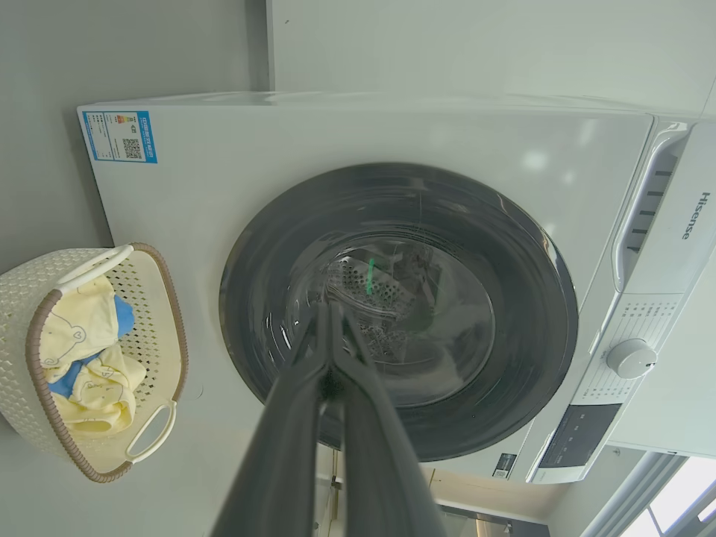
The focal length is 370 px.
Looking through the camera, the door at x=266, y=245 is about 48.9cm away.
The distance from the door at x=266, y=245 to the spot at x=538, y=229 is 33.9cm.
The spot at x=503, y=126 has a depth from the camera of 42.4cm.
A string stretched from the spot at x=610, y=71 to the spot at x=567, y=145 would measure 73.6cm.
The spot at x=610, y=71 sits 94.3cm from the camera.
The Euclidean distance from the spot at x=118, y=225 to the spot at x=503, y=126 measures 55.7cm.
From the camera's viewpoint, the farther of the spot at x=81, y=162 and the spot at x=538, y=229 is the spot at x=81, y=162.
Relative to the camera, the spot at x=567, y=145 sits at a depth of 42.6cm.
